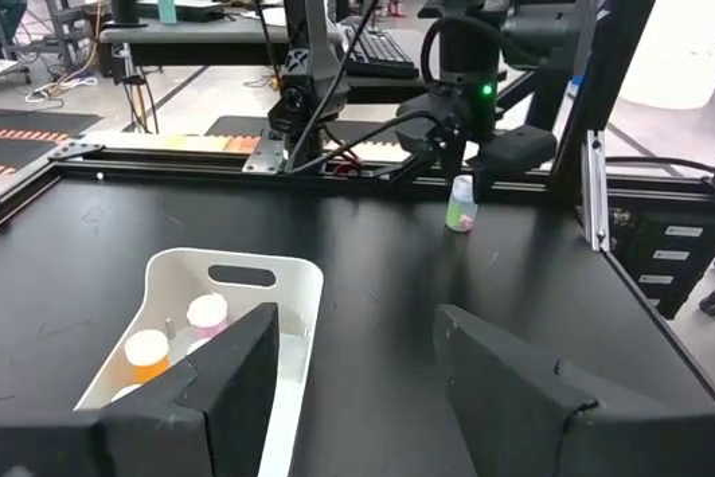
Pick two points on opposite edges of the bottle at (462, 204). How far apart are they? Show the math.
Physical size ≈ 6.9 cm
Edge pixels: (457, 231), (469, 175)
Size in pixels = sqrt((469 - 457)^2 + (231 - 175)^2) = 57 px
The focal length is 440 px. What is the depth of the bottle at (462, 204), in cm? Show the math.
Distance = focal length * physical size / size in pixels = 440 * 6.9 / 57 = 53.3 cm
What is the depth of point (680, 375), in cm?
36.0
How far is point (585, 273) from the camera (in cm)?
47.0
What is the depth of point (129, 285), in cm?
43.8
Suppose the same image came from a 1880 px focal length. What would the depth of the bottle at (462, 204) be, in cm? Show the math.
Distance = focal length * physical size / size in pixels = 1880 * 6.9 / 57 = 227.6 cm
